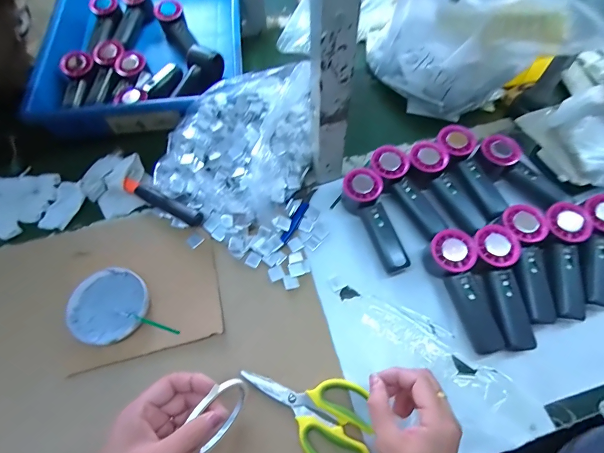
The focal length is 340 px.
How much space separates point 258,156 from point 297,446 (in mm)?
377

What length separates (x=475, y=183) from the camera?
20.41 inches

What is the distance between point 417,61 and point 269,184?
0.309 metres

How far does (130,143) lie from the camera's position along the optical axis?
635 mm

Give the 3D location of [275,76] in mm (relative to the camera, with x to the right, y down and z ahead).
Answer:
(-44, -246, 556)

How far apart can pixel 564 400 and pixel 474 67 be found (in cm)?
47.4

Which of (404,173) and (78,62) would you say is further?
(78,62)

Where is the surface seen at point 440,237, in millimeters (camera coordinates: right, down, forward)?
(186, 14, 453)

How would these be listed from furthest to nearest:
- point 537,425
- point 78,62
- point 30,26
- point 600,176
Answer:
point 78,62 → point 30,26 → point 600,176 → point 537,425

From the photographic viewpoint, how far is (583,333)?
1.448ft

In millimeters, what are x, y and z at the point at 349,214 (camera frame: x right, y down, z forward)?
(74, -18, 526)

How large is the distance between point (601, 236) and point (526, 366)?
0.212m

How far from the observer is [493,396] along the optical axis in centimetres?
41.0

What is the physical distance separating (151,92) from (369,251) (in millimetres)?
497

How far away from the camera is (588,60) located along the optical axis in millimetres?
665

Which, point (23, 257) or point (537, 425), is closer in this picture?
point (537, 425)

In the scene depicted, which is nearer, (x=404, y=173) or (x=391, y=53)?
(x=404, y=173)

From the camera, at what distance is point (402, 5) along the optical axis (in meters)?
0.486

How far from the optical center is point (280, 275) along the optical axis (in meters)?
0.482

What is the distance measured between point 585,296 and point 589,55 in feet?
1.703

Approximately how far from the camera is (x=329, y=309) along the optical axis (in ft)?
1.525

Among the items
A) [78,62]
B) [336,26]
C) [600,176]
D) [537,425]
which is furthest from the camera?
[78,62]

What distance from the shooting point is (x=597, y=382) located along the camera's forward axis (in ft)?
1.359
